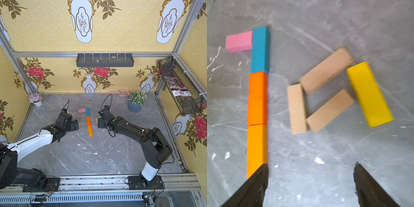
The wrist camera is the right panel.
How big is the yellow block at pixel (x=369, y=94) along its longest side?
9.1 cm
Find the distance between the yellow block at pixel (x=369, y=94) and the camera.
17.2 cm
